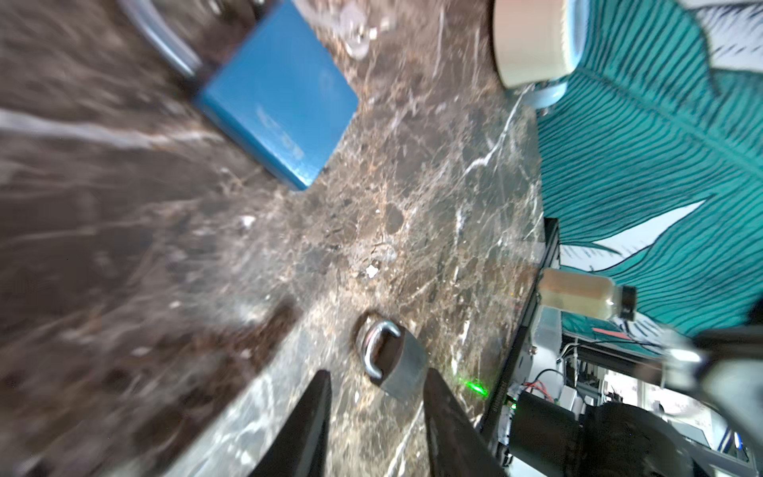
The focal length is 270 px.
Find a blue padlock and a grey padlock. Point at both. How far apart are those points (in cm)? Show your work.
Blue padlock: pixel (279, 98), depth ≈ 8.3 cm
Grey padlock: pixel (393, 355), depth ≈ 14.5 cm
Gap in the image plane ≈ 10.9 cm
Depth gap = 14.5 - 8.3 = 6.2 cm
Distance = √(gap in the image plane² + depth gap²) = √(10.9² + 6.2²) = 12.5 cm
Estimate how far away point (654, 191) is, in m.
0.362
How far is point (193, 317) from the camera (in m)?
0.084
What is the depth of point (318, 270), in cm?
11.6
